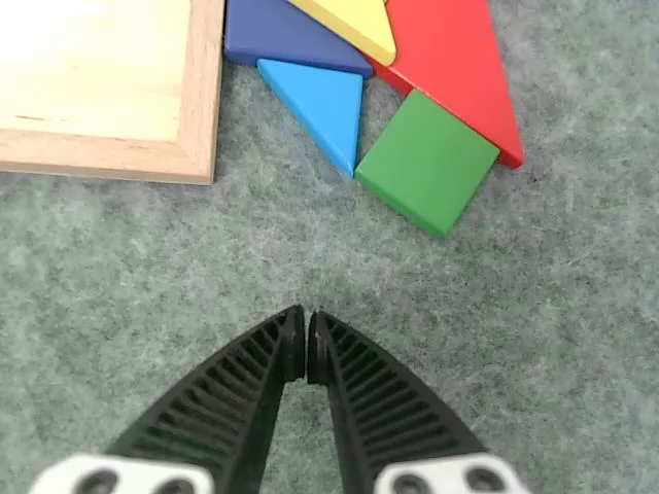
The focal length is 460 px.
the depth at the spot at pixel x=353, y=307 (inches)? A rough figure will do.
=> 6
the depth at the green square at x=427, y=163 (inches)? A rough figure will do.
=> 6
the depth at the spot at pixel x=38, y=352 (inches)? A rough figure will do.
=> 5
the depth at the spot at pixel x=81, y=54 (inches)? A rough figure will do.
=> 6
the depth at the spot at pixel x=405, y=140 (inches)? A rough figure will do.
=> 6
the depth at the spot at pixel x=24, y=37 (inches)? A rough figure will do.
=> 6
